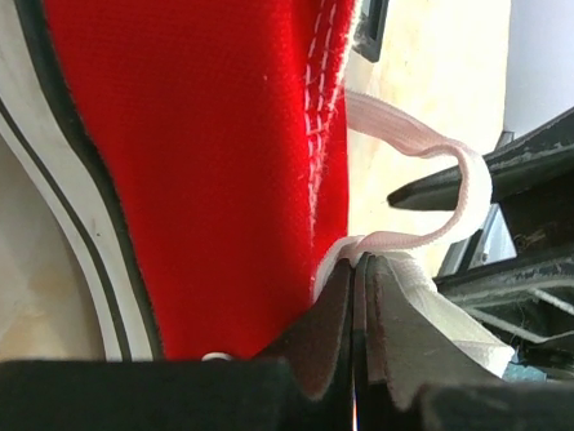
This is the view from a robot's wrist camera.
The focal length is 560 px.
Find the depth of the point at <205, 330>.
11.5 cm
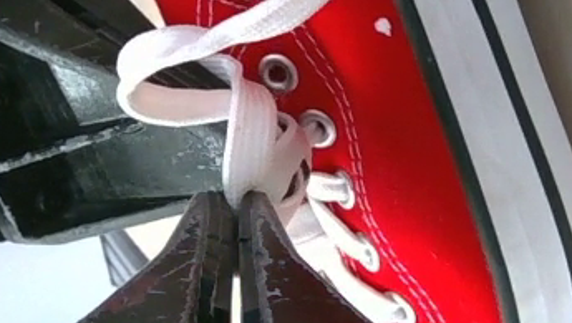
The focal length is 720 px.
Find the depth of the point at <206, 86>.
14.6 cm
